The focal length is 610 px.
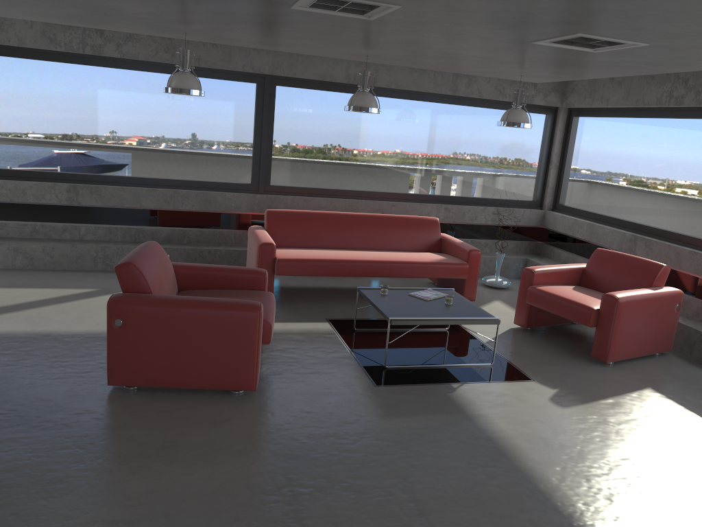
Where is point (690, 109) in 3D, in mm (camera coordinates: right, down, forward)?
(3728, -1689, 6673)

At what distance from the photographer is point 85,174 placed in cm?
731

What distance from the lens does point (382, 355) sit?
5.32 metres

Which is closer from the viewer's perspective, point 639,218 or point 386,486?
point 386,486

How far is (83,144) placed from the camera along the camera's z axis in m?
7.28

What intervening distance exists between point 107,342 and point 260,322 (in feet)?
3.39

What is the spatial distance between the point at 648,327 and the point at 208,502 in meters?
4.42

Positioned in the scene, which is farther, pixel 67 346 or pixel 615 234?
pixel 615 234

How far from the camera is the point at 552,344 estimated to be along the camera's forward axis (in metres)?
6.02

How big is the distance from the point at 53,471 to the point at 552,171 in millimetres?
7686

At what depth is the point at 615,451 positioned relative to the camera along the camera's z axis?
4.01 metres

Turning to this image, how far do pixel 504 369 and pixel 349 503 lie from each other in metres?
2.48

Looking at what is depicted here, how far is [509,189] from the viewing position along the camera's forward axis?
8.97 m

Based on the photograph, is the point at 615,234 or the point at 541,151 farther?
the point at 541,151

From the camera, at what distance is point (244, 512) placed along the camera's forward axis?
9.97 feet

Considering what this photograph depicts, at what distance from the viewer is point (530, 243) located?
9.11 meters

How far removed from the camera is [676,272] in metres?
6.66

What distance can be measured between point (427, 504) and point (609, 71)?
4.41 m

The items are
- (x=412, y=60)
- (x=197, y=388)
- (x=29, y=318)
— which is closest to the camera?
(x=197, y=388)

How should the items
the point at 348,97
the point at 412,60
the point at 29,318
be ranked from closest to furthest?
the point at 29,318 → the point at 412,60 → the point at 348,97

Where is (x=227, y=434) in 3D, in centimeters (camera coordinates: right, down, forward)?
(-76, 106, 377)

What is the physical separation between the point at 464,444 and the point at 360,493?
93 centimetres

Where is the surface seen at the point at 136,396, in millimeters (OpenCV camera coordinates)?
(-1467, 910, 4151)
